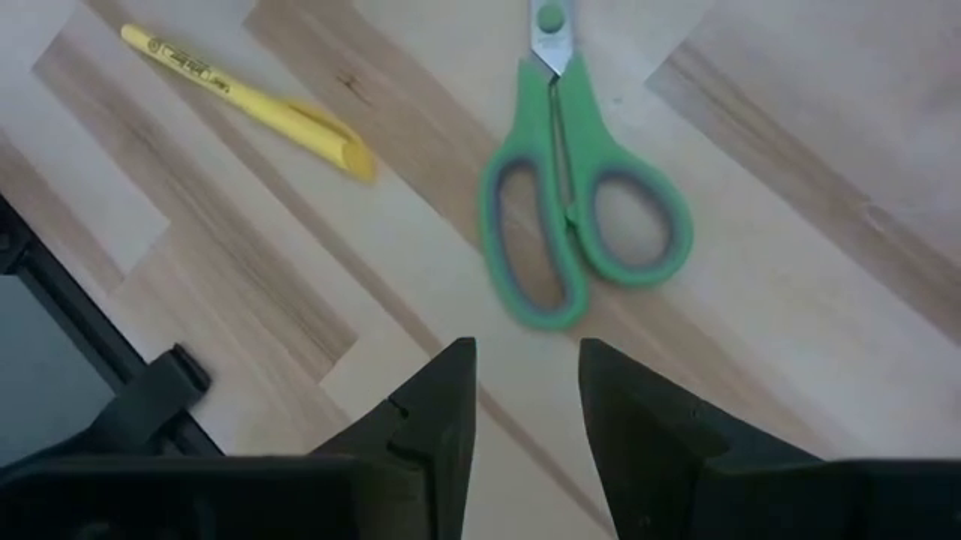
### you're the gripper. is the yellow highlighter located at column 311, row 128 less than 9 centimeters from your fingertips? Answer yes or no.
no

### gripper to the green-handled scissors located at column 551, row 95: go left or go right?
I'd say right.

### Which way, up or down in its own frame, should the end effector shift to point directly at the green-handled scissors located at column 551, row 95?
The gripper should go up.

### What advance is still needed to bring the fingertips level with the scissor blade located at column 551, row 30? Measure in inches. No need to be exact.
5 inches ahead.

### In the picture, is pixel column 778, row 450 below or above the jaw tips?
In the picture, pixel column 778, row 450 is below the jaw tips.

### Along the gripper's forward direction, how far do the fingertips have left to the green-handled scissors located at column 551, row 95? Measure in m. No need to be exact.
Looks like 0.11 meters.

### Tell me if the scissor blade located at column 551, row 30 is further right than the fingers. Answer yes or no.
yes

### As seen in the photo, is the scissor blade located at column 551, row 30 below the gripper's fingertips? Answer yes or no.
No.

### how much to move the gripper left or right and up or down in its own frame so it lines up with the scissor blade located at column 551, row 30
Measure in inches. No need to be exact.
Shift 1 inch right and 3 inches up.

